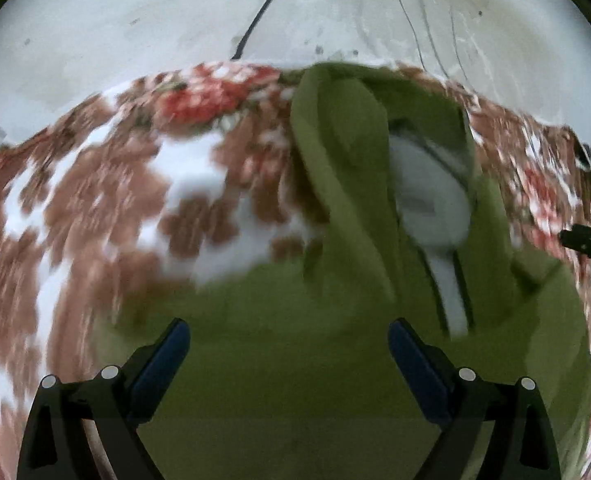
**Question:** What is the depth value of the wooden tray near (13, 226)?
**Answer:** I don't see any wooden tray in this image.

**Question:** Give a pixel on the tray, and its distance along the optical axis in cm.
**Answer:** The camera can't see the tray from here.

**Question:** Let me check the distance from the point at (90, 277) to the point at (334, 240).
**Answer:** ~24.0 centimeters.

**Question:** Point to the olive-green hooded jacket, then give the depth in cm.
**Answer:** (293, 375), 15.8 centimeters

**Question:** Which is nearest the camera out of the point at (407, 67) and the point at (402, 410)?
**Answer:** The point at (402, 410).

